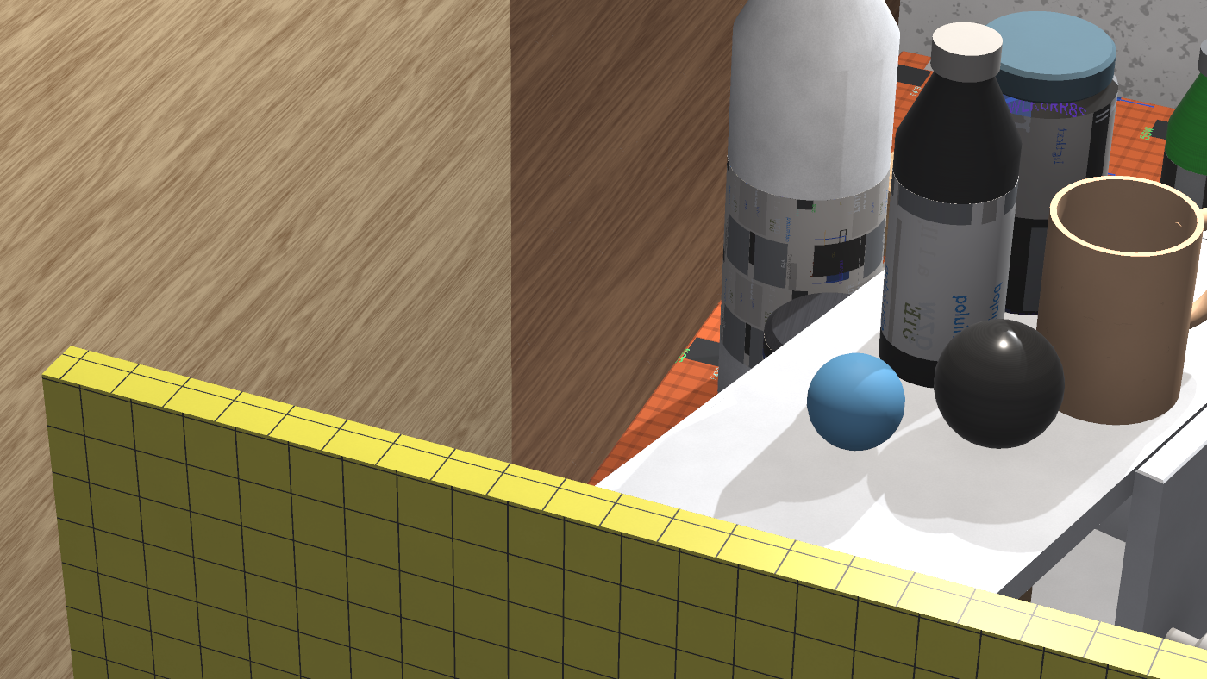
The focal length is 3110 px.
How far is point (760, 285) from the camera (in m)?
1.68
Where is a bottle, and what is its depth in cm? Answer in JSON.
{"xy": [949, 204], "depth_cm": 135.0}
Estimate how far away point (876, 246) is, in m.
1.69
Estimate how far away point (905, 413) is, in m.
1.39
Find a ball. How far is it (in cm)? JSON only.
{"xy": [855, 401], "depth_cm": 133.6}
